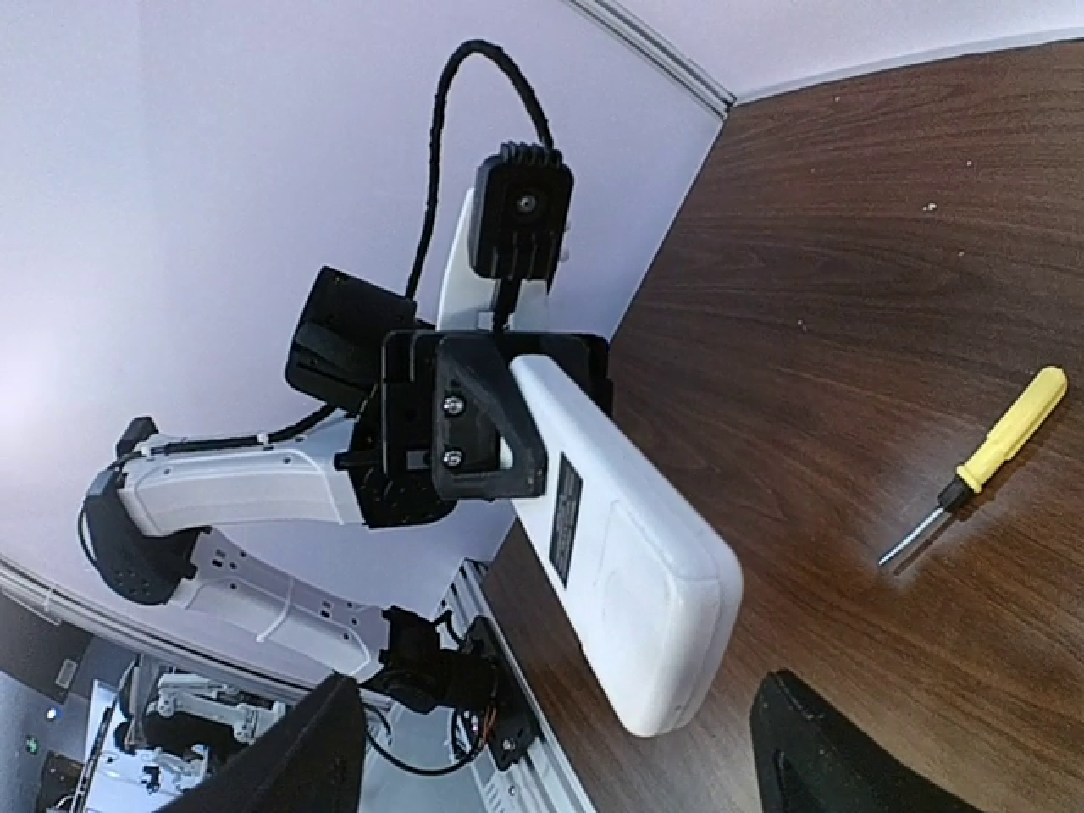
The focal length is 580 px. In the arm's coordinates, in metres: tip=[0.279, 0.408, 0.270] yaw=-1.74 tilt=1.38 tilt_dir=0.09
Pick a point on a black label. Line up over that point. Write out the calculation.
Black label: at (569, 483)
Going straight down, the gripper lands at: (982, 738)
Gap right in the image ≈ -0.012 m
Gap up in the image ≈ 0.069 m
Image right, in the arm's axes = (cos(yaw), sin(yaw)) = (cos(-1.74), sin(-1.74)) = (-0.168, -0.986)
Image up, in the arm's axes = (-sin(yaw), cos(yaw)) = (0.986, -0.168)
Move = gap right · image right + gap up · image up = -0.012 · (-0.168, -0.986) + 0.069 · (0.986, -0.168) = (0.070, 0.000) m
New position = tip + move = (0.279, 0.408) + (0.070, 0.000) = (0.349, 0.408) m
Length of the move = √(0.070² + 0.000²) = 0.070 m
Lined up already (within 0.02 m)? 0.070 ≥ 0.02, so no
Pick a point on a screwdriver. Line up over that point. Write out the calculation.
Screwdriver: at (1037, 402)
Going straight down, the gripper lands at: (982, 738)
Gap right in the image ≈ 0.106 m
Gap up in the image ≈ 0.135 m
Image right, in the arm's axes = (cos(yaw), sin(yaw)) = (cos(-1.74), sin(-1.74)) = (-0.168, -0.986)
Image up, in the arm's axes = (-sin(yaw), cos(yaw)) = (0.986, -0.168)
Move = gap right · image right + gap up · image up = 0.106 · (-0.168, -0.986) + 0.135 · (0.986, -0.168) = (0.115, -0.127) m
New position = tip + move = (0.279, 0.408) + (0.115, -0.127) = (0.394, 0.281) m
Length of the move = √(0.115² + (-0.127)²) = 0.171 m
Lined up already (within 0.02 m)? 0.171 ≥ 0.02, so no
